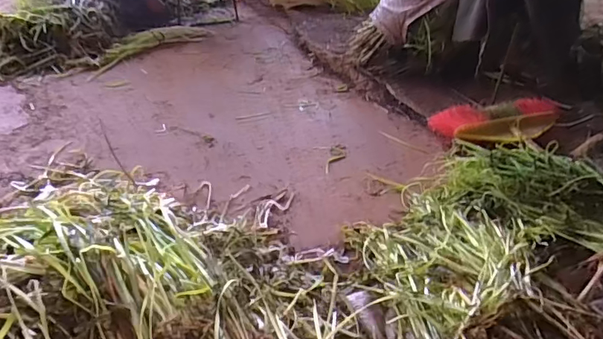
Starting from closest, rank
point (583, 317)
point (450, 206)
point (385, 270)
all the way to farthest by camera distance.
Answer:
point (583, 317) → point (385, 270) → point (450, 206)

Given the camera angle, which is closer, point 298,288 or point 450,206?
point 298,288

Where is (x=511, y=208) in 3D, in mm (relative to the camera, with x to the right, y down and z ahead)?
(490, 91, 1100)

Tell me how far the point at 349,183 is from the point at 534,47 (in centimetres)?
74.9

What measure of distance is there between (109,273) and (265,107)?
0.98 meters

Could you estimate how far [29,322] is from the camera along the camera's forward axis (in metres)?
0.68

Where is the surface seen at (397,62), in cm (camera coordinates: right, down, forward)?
(33.5, -37.7, 164.8)

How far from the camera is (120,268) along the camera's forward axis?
0.72m

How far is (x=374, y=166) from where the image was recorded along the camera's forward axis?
4.375 feet

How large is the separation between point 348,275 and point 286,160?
1.515ft

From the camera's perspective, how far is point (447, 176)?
123.3 cm

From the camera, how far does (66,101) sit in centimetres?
161.3

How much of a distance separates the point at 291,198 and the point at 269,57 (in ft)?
3.04

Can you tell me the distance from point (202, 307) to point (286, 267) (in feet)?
0.88

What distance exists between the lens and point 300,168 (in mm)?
1318

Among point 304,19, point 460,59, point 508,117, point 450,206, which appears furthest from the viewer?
point 304,19

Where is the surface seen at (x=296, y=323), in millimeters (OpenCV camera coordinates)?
(-9, 275, 838)

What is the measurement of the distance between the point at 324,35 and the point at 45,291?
1613 millimetres

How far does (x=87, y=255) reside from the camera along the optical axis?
0.72m

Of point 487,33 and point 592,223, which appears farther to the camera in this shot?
point 487,33

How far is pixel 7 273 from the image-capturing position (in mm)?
746

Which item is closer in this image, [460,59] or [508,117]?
[508,117]

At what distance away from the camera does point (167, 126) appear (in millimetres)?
1479
